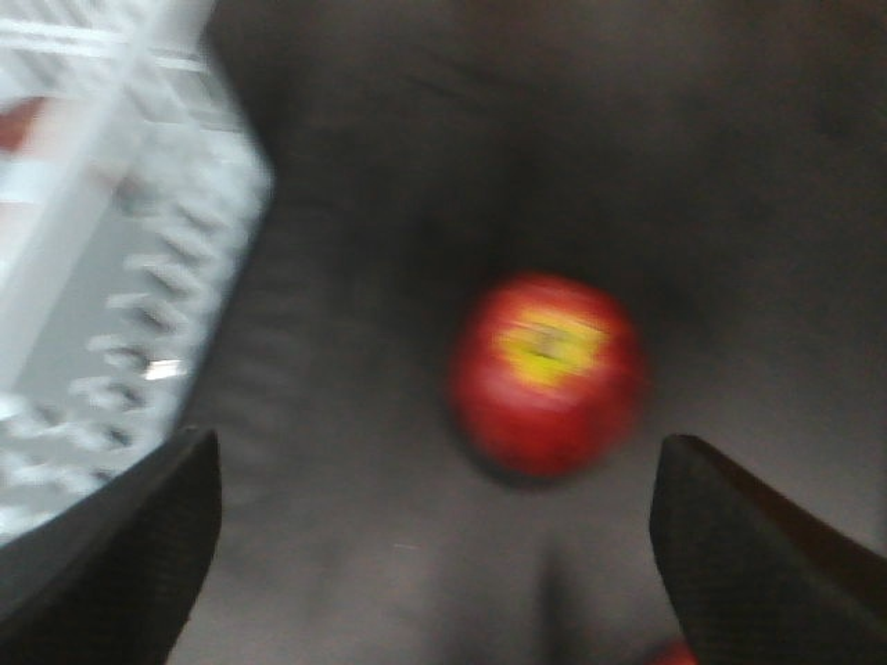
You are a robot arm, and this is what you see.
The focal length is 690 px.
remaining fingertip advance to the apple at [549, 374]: 0.107 m
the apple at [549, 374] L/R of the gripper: right
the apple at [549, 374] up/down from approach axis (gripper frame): 0.033 m down
